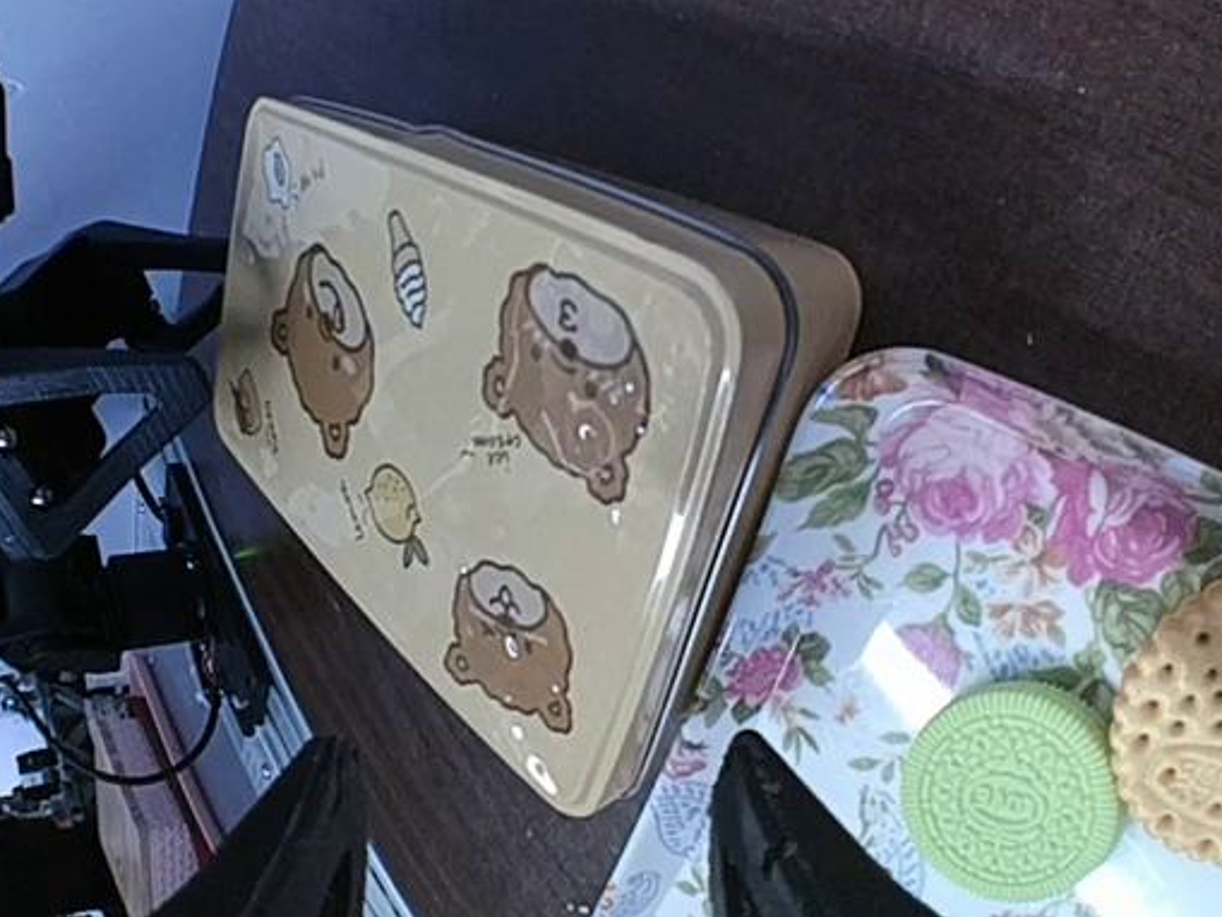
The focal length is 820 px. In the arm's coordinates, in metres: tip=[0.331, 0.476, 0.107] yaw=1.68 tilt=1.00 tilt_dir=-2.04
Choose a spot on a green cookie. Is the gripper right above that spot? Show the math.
Green cookie: at (1004, 793)
Where the gripper would land: (875, 629)
Error right in the image ≈ 0.033 m
Error up in the image ≈ -0.026 m
Image right, in the arm's axes = (cos(yaw), sin(yaw)) = (cos(1.68), sin(1.68)) = (-0.109, 0.994)
Image up, in the arm's axes = (-sin(yaw), cos(yaw)) = (-0.994, -0.109)
Move = error right × image right + error up × image up = 0.033 × (-0.109, 0.994) + (-0.026) × (-0.994, -0.109) = (0.022, 0.036) m
Target = tip + move = (0.331, 0.476) + (0.022, 0.036) = (0.353, 0.512) m
Length of the move = √(0.022² + 0.036²) = 0.042 m
Lined up (within 0.02 m)? 0.042 ≥ 0.02, so no
